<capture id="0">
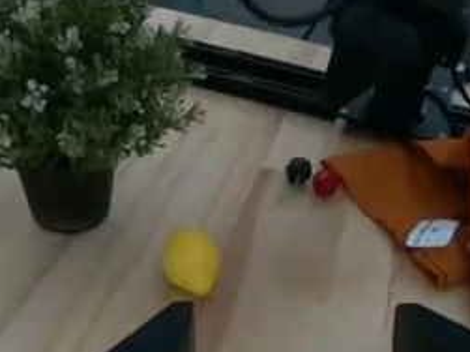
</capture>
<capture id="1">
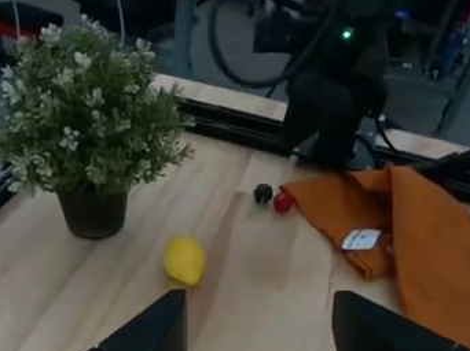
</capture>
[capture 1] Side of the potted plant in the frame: left.
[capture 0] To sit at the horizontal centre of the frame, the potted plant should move right.
